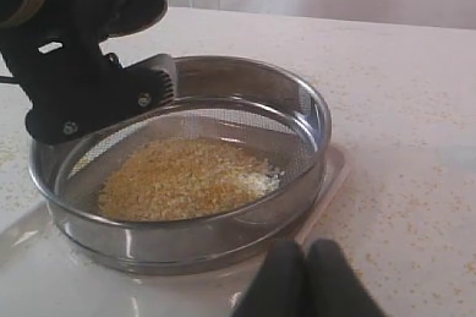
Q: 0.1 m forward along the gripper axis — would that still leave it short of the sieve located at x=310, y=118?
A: yes
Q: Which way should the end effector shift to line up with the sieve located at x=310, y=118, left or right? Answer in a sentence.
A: To reach the sieve located at x=310, y=118, the hand has to go right.
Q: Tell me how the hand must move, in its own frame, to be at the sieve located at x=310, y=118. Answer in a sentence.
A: Shift 0.015 m to the right, 0.079 m down and 0.328 m forward.
